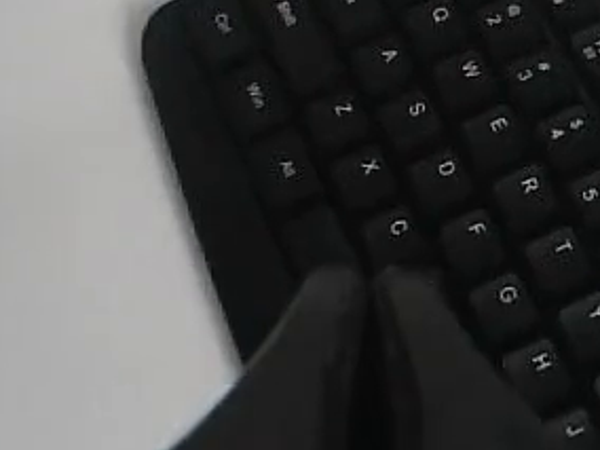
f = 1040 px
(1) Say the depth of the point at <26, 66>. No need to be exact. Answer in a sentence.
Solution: In this image, the depth of the point at <26, 66> is roughly 32 cm.
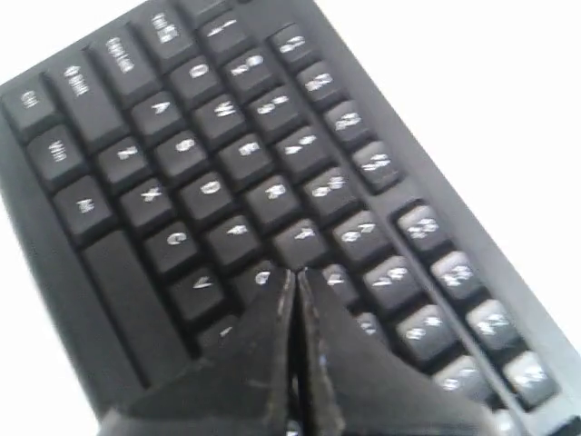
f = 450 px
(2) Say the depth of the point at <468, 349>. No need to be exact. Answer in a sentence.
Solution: In this image, the depth of the point at <468, 349> is roughly 15 cm.
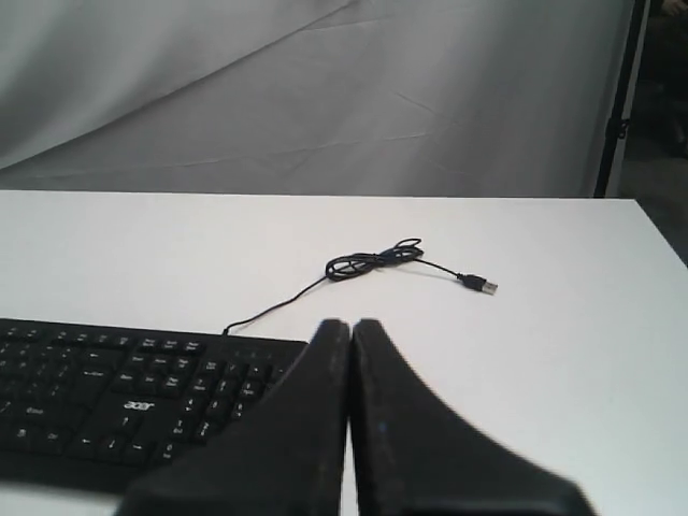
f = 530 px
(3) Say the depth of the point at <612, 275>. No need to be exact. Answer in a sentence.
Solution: In this image, the depth of the point at <612, 275> is roughly 55 cm.
